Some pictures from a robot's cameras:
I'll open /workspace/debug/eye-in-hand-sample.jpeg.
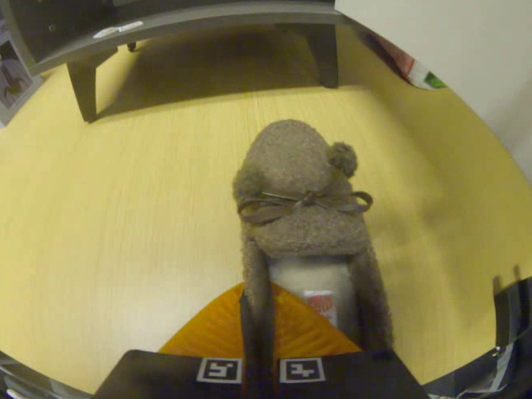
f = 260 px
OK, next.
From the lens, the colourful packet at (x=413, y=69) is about thirty-three centimetres away.
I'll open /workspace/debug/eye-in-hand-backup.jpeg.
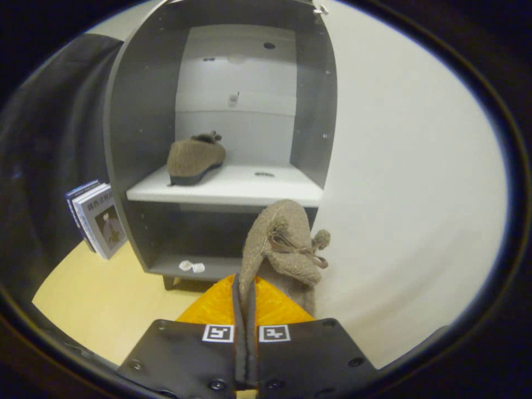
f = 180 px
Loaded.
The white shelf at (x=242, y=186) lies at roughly twenty-eight centimetres from the camera.
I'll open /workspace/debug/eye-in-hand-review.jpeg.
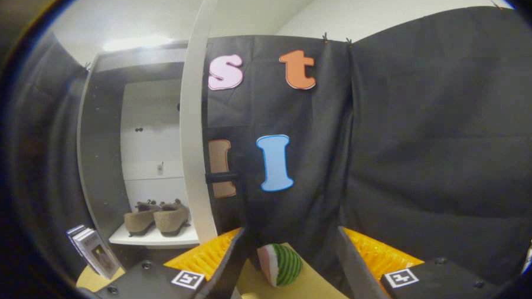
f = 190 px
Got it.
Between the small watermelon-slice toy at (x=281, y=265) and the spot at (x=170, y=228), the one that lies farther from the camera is the small watermelon-slice toy at (x=281, y=265).
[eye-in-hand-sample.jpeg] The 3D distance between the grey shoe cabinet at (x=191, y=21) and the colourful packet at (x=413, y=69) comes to thirty-five centimetres.
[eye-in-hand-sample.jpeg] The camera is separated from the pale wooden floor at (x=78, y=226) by twenty-one centimetres.
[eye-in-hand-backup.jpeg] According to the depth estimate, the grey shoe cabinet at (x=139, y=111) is twenty-three centimetres from the camera.
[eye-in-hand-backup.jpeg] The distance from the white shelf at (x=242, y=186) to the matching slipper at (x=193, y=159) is nine centimetres.
